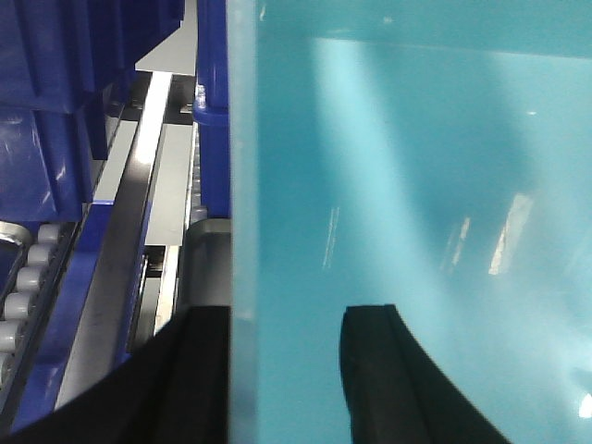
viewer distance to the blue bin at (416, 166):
8.5 in
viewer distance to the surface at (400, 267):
8.6 in
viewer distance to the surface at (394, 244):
8.6 in
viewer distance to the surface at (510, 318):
8.2 in
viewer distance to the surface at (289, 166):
9.3 in
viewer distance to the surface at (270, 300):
8.8 in
